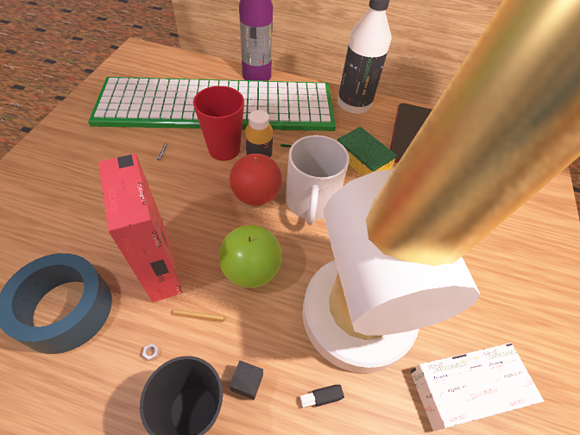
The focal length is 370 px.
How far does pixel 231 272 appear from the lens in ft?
1.466

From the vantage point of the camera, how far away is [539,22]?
0.162 metres

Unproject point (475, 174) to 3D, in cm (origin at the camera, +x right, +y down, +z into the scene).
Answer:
(10.6, -2.4, 21.4)

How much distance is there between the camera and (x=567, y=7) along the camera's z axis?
0.153 meters

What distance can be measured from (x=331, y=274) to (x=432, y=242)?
0.733 ft

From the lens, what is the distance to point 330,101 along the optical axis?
708 millimetres

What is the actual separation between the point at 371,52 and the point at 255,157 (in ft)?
0.914

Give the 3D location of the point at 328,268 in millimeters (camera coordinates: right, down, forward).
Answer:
(49, 66, 477)

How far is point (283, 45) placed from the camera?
3.168ft

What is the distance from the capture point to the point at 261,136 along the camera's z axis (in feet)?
1.851

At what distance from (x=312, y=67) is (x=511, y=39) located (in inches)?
34.56

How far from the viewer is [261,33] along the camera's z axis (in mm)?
664

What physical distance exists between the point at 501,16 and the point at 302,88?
56.8cm

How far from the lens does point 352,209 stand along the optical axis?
0.330 metres

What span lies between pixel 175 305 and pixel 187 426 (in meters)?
0.141

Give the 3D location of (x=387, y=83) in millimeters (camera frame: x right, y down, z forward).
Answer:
(253, -348, 966)

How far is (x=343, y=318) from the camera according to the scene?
0.413m

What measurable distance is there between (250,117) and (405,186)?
35.1 cm
